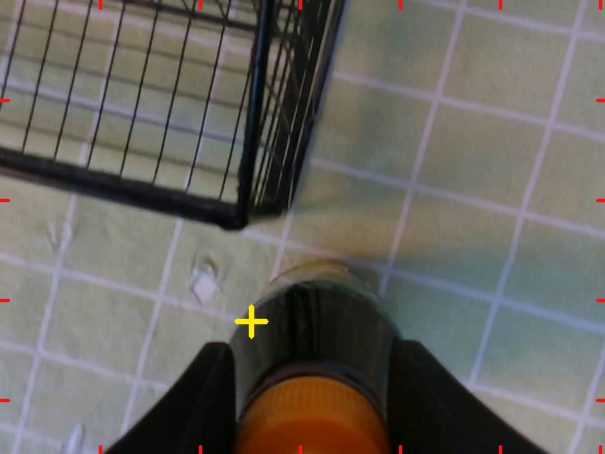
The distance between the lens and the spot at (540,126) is 24 centimetres.
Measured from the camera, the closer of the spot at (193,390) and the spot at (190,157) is the spot at (193,390).
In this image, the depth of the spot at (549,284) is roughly 24 centimetres.
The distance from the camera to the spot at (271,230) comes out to 25 centimetres.
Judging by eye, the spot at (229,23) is 25 centimetres from the camera.
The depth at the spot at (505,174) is 24 centimetres.
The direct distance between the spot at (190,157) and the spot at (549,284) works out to 16 centimetres.
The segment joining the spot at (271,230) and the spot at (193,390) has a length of 16 centimetres.
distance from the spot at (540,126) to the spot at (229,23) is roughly 14 centimetres
